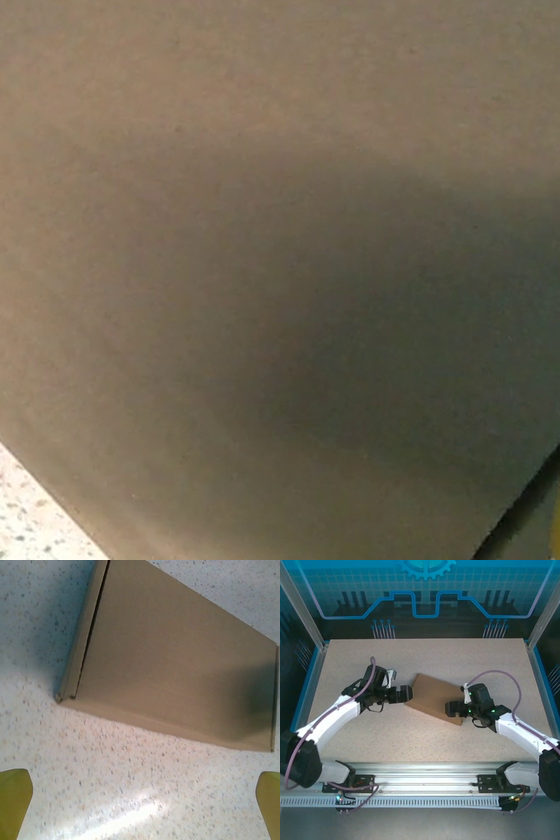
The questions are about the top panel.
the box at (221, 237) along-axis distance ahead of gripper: 7.3 cm
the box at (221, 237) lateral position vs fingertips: right by 0.2 cm
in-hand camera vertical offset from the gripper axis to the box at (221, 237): up by 0.9 cm
